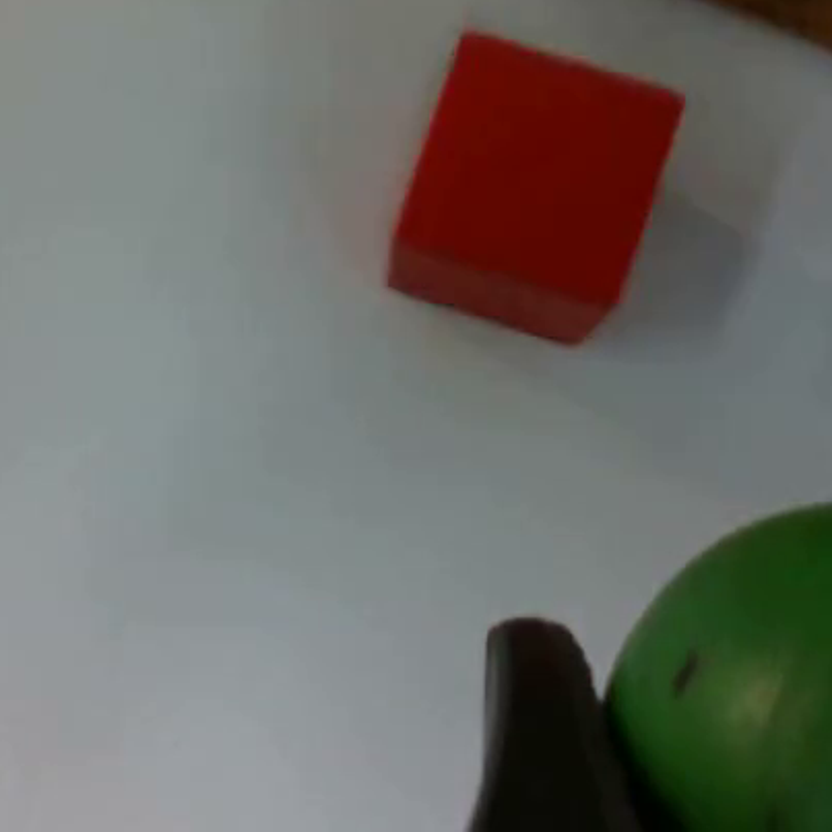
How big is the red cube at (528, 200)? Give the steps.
Physical size ≈ 6.0 cm
Edge pixels: (490, 316), (575, 62)
Size in pixels = √((575 - 490)² + (316 - 62)²) = 268 px
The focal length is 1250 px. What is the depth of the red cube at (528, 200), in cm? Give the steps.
Distance from the camera = focal length · physical size / size in pixels = 1250 · 6.0 / 268 = 28.0 cm
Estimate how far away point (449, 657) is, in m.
0.295
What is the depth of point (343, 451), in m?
0.302
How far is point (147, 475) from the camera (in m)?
0.302
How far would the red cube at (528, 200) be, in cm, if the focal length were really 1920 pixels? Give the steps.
Distance from the camera = focal length · physical size / size in pixels = 1920 · 6.0 / 268 = 43.0 cm
